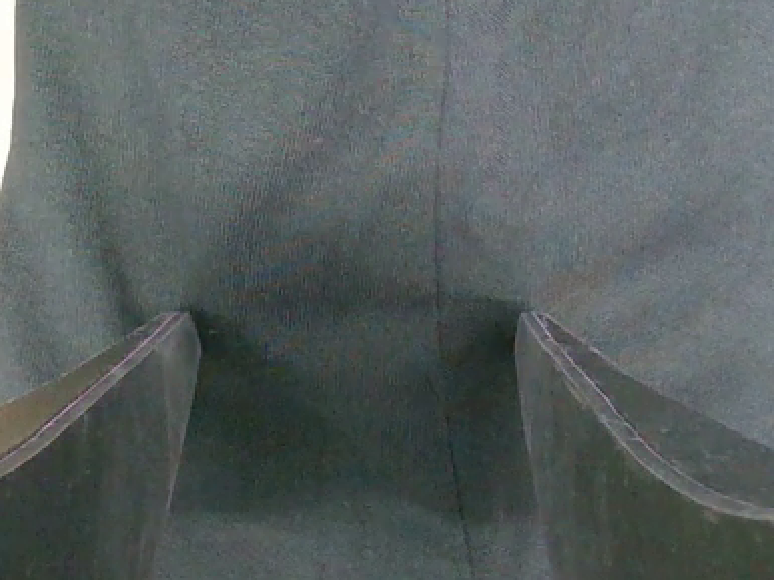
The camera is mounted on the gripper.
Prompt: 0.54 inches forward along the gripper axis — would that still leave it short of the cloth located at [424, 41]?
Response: Yes.

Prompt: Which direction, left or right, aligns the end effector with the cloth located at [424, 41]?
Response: Going by the photo, right.

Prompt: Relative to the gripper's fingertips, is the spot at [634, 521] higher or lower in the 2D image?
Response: In the 2D image, the spot at [634, 521] appears lower than the gripper's fingertips.

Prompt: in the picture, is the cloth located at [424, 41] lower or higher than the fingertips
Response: In the picture, the cloth located at [424, 41] appears higher than the fingertips.

